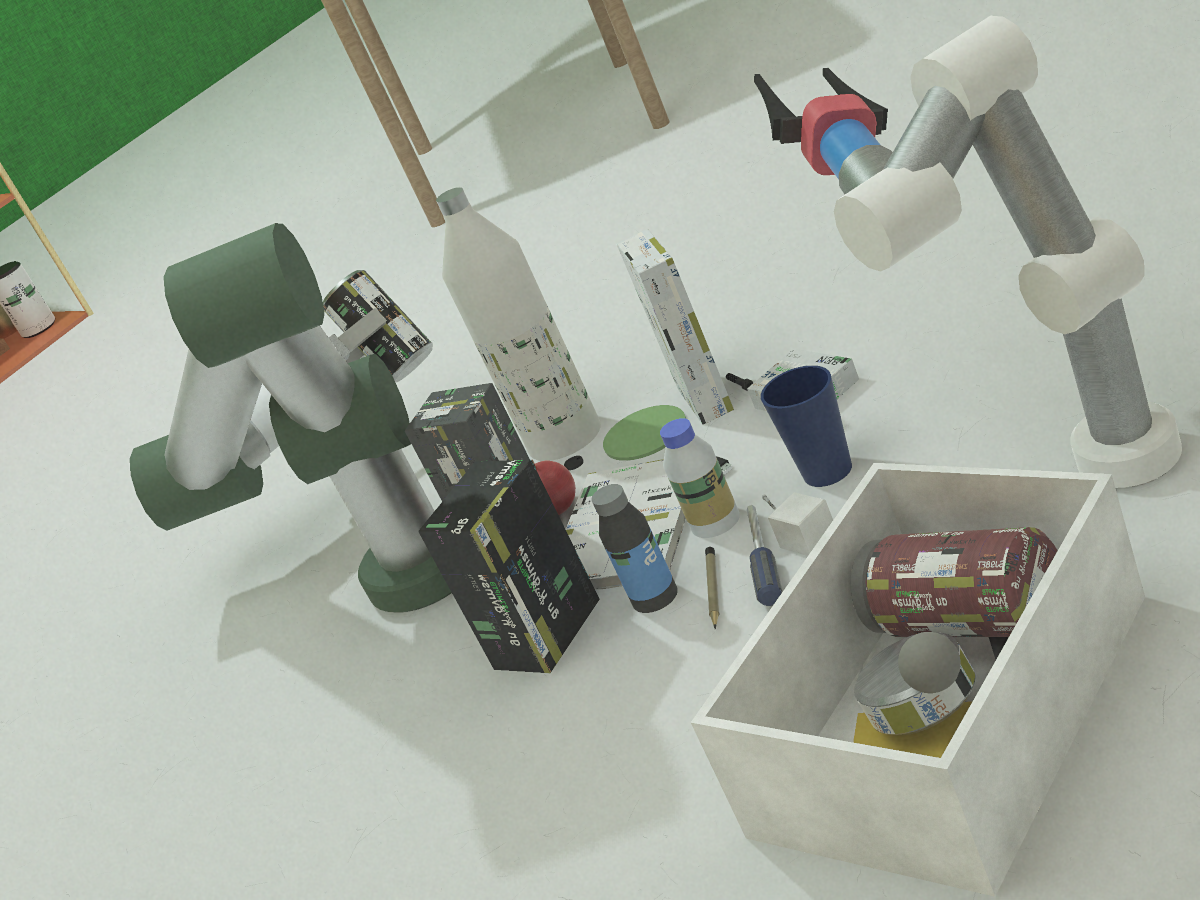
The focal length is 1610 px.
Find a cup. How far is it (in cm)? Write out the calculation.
Location: (809, 423)
Edges: (791, 369), (820, 486)
Size in the image = √((820 − 791)² + (486 − 369)²) = 121 px
Real size ≈ 11.5 cm
Distance = focal length × real size ÷ size in the image = 1610 × 11.5 ÷ 121 = 153.0 cm
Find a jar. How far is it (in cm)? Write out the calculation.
Location: (949, 581)
Edges: (851, 590), (1040, 580)
Size in the image = √((1040 − 851)² + (590 − 580)²) = 189 px
Real size ≈ 14.9 cm
Distance = focal length × real size ÷ size in the image = 1610 × 14.9 ÷ 189 = 126.9 cm
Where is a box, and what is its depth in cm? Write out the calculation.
Location: (675, 325)
Edges: (637, 234), (715, 418)
Size in the image = √((715 − 637)² + (418 − 234)²) = 200 px
Real size ≈ 21.0 cm
Distance = focal length × real size ÷ size in the image = 1610 × 21.0 ÷ 200 = 169.1 cm
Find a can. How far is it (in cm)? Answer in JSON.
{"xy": [903, 701], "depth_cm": 114.8}
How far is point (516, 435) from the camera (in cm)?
157.4
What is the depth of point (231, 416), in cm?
155.8
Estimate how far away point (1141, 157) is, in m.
1.829
